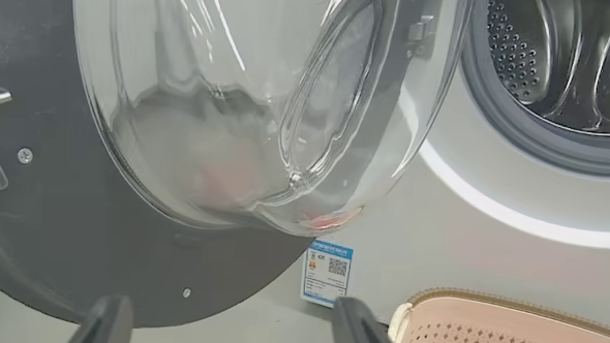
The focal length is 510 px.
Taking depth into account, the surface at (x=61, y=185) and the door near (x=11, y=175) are 2.7 centimetres apart.
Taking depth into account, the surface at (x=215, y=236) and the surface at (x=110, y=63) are 15.6 centimetres apart.
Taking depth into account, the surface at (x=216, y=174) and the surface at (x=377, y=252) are 42.0 centimetres apart.
